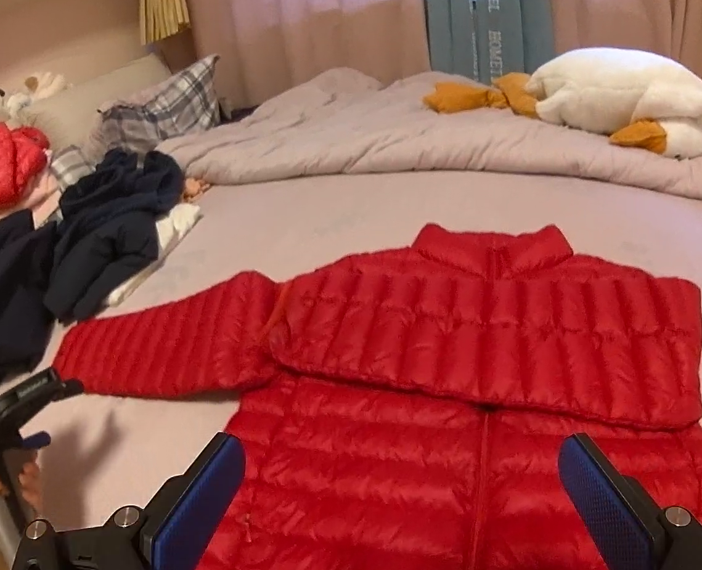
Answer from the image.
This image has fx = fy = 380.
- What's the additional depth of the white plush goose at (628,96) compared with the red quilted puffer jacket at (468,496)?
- 348 mm
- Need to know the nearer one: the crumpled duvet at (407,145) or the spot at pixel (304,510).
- the spot at pixel (304,510)
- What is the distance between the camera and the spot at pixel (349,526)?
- 210 mm
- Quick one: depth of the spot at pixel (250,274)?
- 432 mm
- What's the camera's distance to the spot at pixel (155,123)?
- 1000 mm
